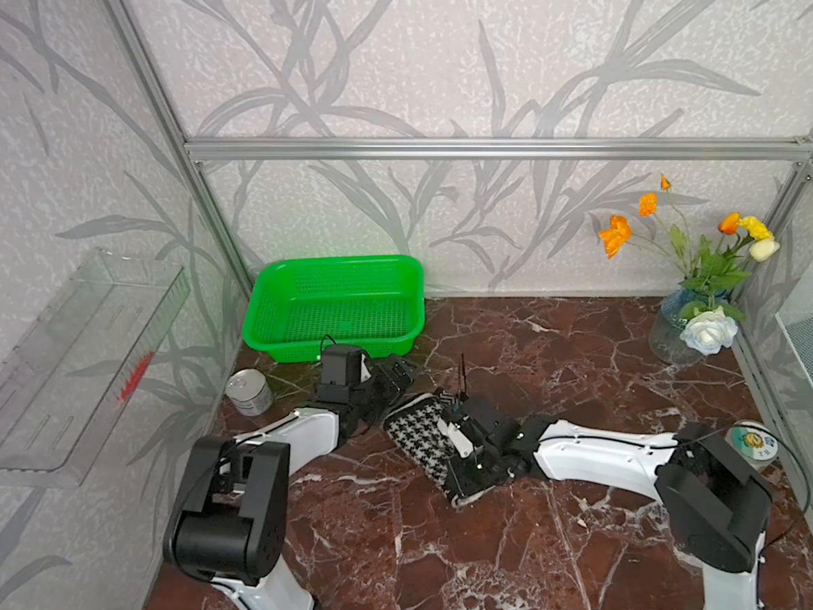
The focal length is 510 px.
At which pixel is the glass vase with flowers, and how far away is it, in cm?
(698, 318), 83.1 cm
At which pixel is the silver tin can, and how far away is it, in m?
(251, 395), 0.983 m
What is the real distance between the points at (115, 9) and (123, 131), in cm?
17.3
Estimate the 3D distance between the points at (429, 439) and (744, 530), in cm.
53.0
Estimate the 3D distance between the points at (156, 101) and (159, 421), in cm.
56.3
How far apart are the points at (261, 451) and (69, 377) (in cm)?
42.7
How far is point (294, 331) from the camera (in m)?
1.17
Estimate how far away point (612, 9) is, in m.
0.81
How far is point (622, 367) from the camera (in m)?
1.10
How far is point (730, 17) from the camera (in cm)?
81.9
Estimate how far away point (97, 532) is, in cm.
77.3
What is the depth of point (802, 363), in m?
0.85
